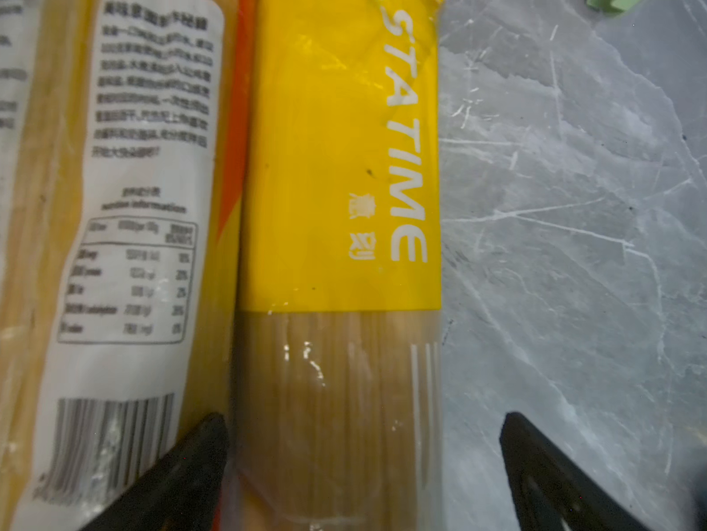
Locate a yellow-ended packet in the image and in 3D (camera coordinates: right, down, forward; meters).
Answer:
(341, 184), at (-0.004, -0.026, 0.102)

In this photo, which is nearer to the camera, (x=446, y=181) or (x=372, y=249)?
(x=372, y=249)

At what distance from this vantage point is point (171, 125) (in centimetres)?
8.3

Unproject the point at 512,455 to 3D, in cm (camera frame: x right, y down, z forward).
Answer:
(4.7, 5.2, 8.8)

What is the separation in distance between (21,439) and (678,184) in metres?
0.326

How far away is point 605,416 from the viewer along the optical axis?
0.162 meters

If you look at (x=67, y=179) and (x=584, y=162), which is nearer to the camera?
(x=67, y=179)

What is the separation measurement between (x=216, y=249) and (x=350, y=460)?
2.85 inches

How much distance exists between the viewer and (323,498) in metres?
0.094

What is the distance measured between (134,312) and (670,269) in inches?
10.80

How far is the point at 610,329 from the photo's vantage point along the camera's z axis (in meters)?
0.166

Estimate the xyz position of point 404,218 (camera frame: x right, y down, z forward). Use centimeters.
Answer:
(1.8, -1.5, 10.4)

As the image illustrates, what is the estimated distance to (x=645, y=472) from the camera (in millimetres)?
166

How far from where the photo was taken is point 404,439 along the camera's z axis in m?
0.096

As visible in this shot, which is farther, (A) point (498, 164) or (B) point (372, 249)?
(A) point (498, 164)

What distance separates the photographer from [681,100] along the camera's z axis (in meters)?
0.191

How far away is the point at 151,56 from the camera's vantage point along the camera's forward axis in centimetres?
8.3

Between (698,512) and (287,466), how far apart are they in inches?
9.90
